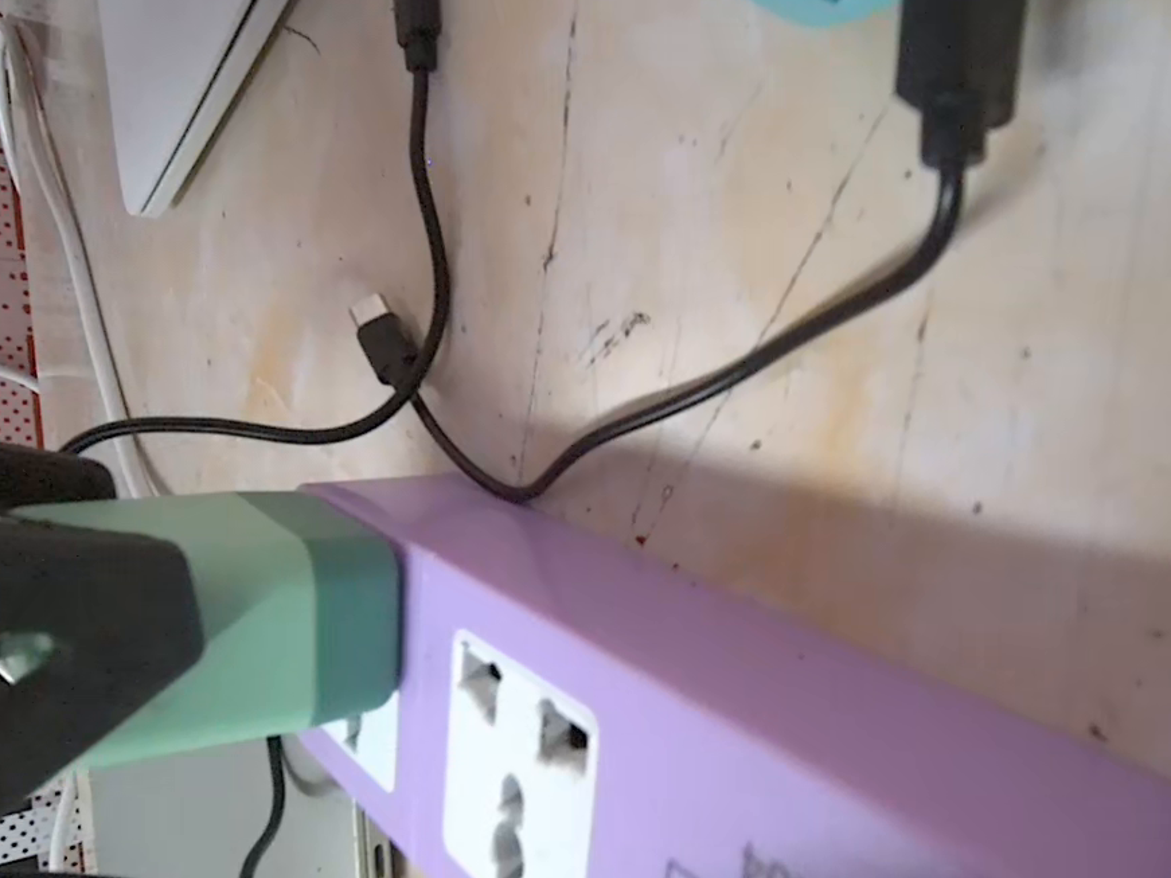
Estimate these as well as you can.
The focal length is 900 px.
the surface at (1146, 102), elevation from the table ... 0.0 cm
